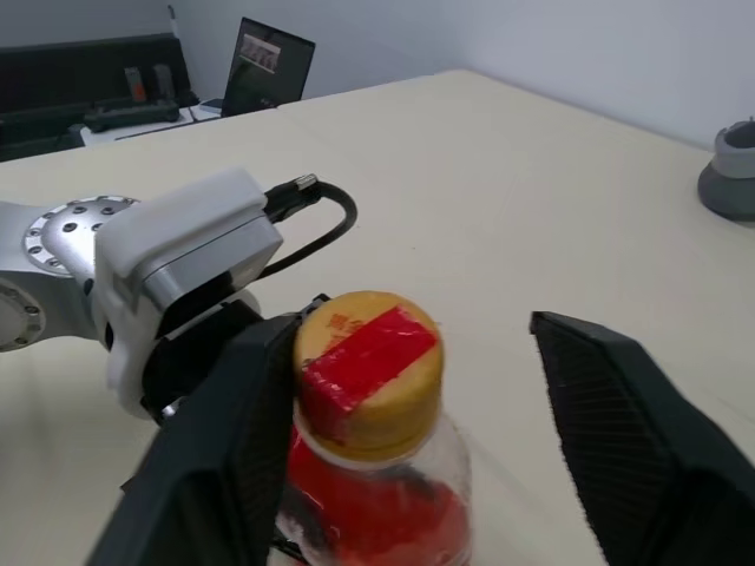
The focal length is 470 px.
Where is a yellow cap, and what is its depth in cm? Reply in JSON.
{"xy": [389, 418], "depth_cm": 8.0}
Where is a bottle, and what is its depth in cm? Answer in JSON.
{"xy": [375, 495], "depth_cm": 10.7}
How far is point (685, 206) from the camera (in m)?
0.482
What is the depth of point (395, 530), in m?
0.111
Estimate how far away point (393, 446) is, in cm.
8.6
